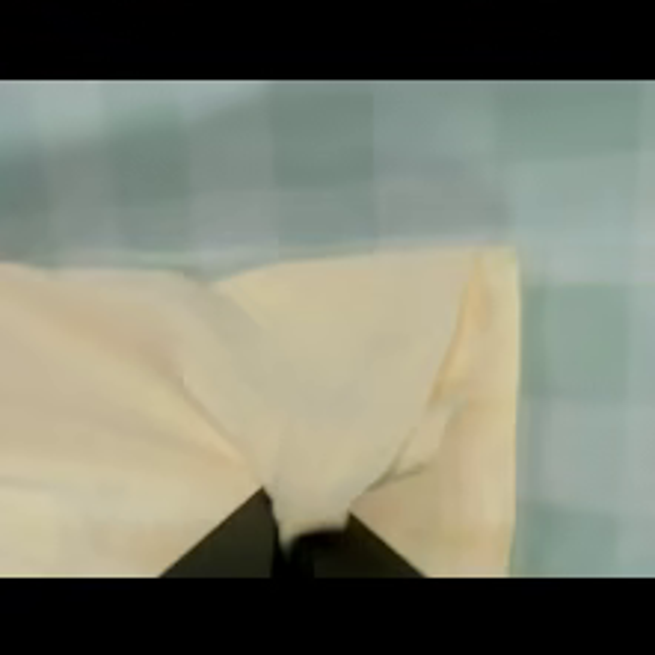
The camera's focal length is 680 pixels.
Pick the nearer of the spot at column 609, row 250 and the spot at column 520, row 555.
the spot at column 609, row 250

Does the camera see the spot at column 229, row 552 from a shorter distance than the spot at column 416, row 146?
yes

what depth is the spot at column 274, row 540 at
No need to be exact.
16 centimeters

